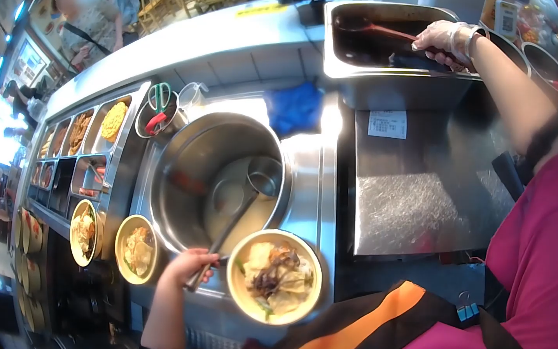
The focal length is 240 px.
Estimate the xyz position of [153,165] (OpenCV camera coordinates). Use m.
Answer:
(-0.422, -0.028, 0.719)

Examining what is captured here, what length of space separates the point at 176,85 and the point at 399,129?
0.74 metres

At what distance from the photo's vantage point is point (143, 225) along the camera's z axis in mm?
620

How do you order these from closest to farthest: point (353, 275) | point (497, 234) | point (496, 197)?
1. point (497, 234)
2. point (496, 197)
3. point (353, 275)

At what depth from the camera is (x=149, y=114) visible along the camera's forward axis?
0.70 m

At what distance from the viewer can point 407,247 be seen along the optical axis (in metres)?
0.35

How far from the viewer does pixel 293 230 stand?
1.756 feet

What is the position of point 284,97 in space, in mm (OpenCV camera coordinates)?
(11, -216, 645)

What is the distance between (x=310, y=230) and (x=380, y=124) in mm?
276

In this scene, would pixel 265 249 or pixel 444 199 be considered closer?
pixel 444 199

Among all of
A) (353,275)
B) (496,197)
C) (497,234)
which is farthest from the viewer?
(353,275)

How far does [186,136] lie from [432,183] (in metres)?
0.68

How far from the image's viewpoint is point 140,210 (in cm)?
66.3

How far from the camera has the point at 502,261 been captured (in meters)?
0.17

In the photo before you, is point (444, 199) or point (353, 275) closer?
point (444, 199)

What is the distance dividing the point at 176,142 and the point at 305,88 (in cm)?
43.8

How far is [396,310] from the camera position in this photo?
0.742ft

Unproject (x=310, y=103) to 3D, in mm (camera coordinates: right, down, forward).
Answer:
(80, -189, 613)

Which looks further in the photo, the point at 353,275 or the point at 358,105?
the point at 353,275

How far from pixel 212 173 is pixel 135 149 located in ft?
1.02

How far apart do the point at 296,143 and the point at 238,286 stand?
0.37 meters

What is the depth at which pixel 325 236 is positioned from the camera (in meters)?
0.51

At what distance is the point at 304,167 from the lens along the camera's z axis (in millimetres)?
572
